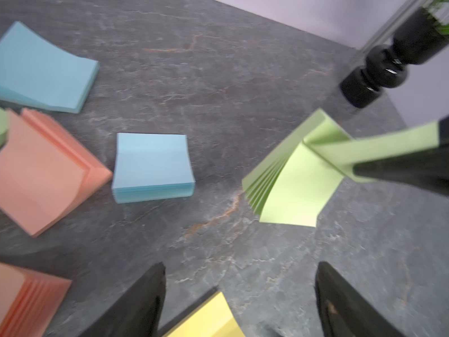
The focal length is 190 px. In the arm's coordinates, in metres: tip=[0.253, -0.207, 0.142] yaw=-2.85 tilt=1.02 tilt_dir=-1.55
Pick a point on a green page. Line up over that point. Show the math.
Green page: at (373, 148)
Where the gripper would land: (189, 274)
Error right in the picture ≈ 0.059 m
Error up in the picture ≈ 0.055 m
Picture right, in the arm's axes = (cos(yaw), sin(yaw)) = (cos(-2.85), sin(-2.85)) = (-0.958, -0.287)
Picture up, in the arm's axes = (-sin(yaw), cos(yaw)) = (0.287, -0.958)
Move = error right × picture right + error up × picture up = 0.059 × (-0.958, -0.287) + 0.055 × (0.287, -0.958) = (-0.041, -0.070) m
Target = tip + move = (0.253, -0.207) + (-0.041, -0.070) = (0.212, -0.277) m
Length of the move = √((-0.041)² + (-0.070)²) = 0.081 m
Lined up before the move (within 0.02 m)? 0.081 ≥ 0.02, so no
